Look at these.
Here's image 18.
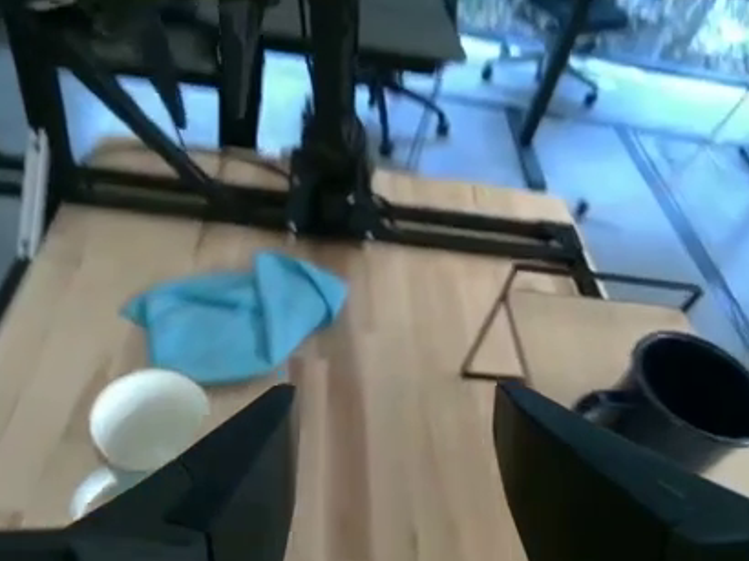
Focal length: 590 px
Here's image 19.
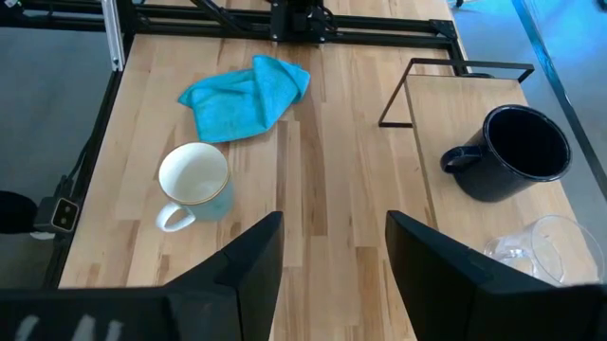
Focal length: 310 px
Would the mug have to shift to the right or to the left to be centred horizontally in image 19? left
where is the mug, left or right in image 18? left
